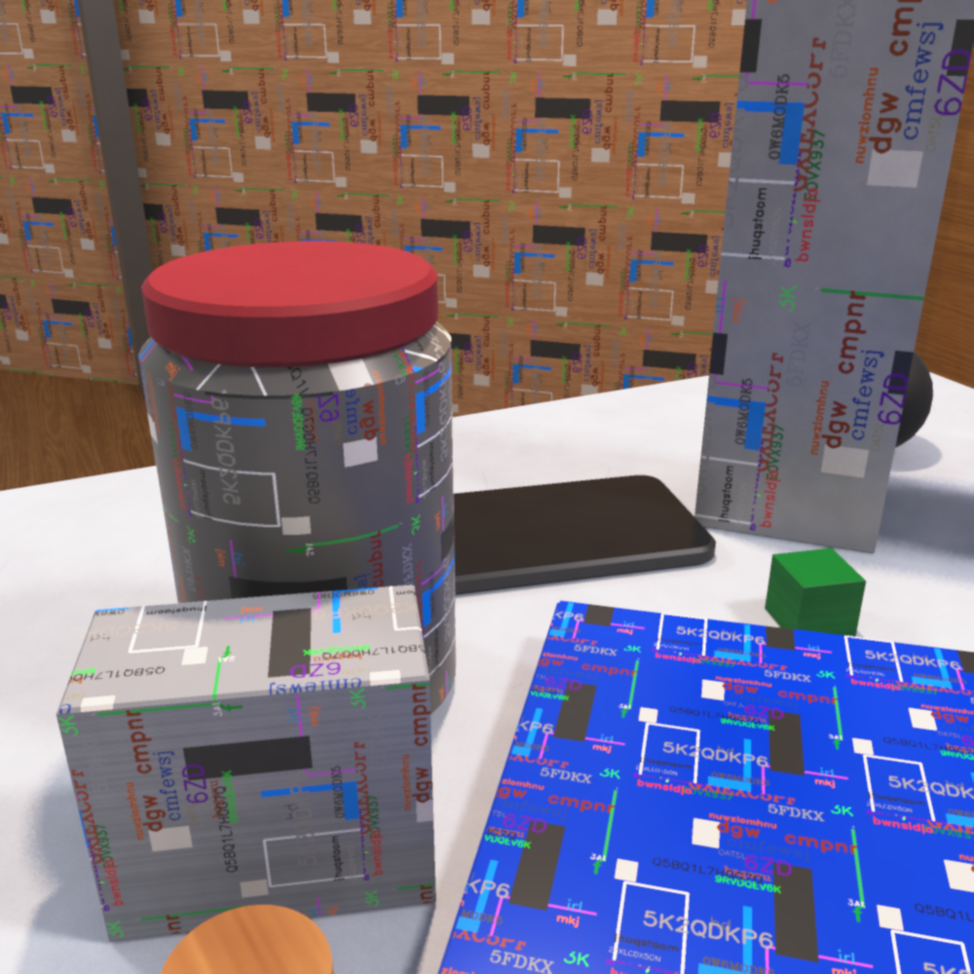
- the box at [253, 757] or the block at [814, 592] farther away: block
- greater camera distance (the phone at [573, 533], the jar at [305, 427]): phone
- measured depth of the surface at [930, 783] (mm): 256
- the block at [814, 592] / the jar at [305, 427] distance (mm): 188
- closer one (the surface at [618, 513], the surface at [165, 291]): surface at [165, 291]
- farther item, the surface at [148, 449] vs the surface at [894, 546]: surface at [148, 449]
- front-most of the surface at [632, 472], the surface at [60, 473]: surface at [632, 472]
- d(the box at [253, 757], the phone at [573, 533]) (mm): 205
